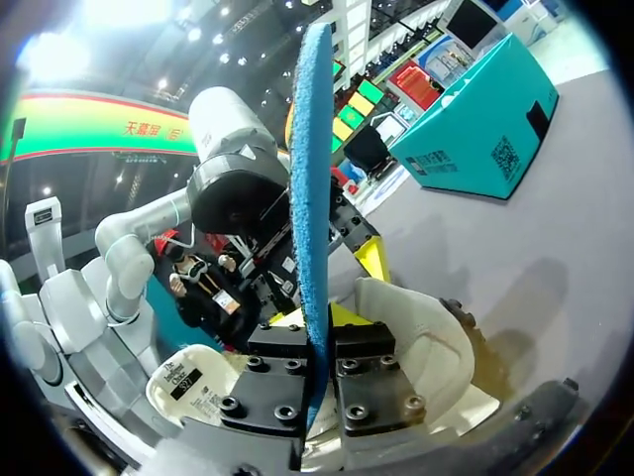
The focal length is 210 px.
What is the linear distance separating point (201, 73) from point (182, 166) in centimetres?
284.5

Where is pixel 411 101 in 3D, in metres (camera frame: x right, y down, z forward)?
(3.135, -4.394, 5.866)

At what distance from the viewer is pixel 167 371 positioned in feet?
0.35

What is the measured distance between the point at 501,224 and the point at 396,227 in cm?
31.4

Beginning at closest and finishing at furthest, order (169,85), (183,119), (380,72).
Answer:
(169,85) → (183,119) → (380,72)

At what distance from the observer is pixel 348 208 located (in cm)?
15.8

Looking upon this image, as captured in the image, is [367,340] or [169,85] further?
[169,85]

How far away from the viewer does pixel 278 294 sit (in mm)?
194

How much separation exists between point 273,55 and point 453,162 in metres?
7.21

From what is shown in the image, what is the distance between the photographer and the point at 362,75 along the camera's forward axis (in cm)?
652.3

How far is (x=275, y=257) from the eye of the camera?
0.20m

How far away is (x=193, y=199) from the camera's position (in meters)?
0.13

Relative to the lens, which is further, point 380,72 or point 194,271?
point 380,72

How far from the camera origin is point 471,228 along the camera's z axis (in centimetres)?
23.0

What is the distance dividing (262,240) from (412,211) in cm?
38.7

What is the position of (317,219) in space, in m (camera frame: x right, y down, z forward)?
(-0.001, -0.003, 0.065)

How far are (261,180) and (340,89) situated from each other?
27.571 ft

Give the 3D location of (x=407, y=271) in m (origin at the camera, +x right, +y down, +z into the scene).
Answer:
(0.134, 0.067, 0.303)

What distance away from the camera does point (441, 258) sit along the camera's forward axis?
24.9 cm

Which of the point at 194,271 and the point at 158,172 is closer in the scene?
the point at 194,271

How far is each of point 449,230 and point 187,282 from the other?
1.50 metres

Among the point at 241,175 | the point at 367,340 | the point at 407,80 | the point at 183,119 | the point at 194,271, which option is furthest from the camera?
the point at 407,80

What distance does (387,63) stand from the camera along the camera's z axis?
20.006 feet
